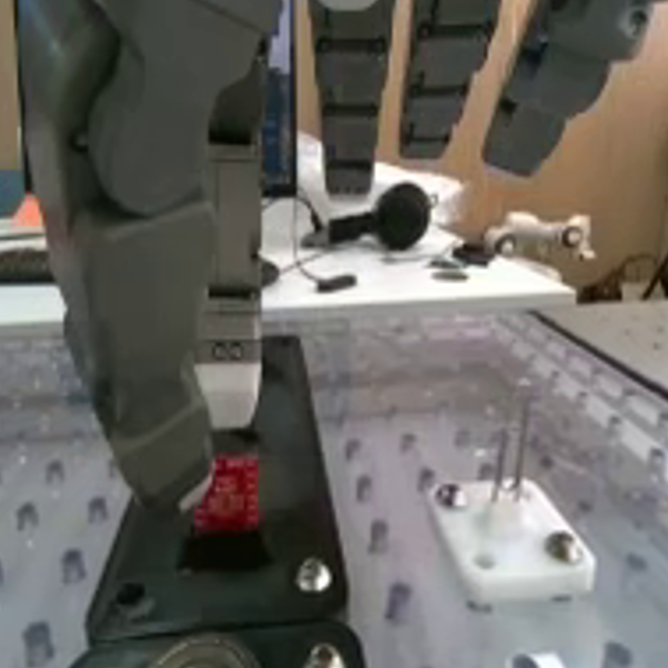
Question: between point (507, 584) and the black fixture at (280, 440) which is further from camera
Answer in a sentence.
Answer: The black fixture at (280, 440) is more distant.

Question: Range to point (602, 100)? Tell me briefly.
Answer: Roughly 268.9 cm from the viewpoint.

Question: how far away is point (560, 231) from the camera in this shot
Tell me briefly.
Answer: Roughly 248.7 cm from the viewpoint.

Question: What distance is the small red pcb board at (227, 496) from the camera at? Answer in a sentence.
Answer: The depth is 14.1 cm.

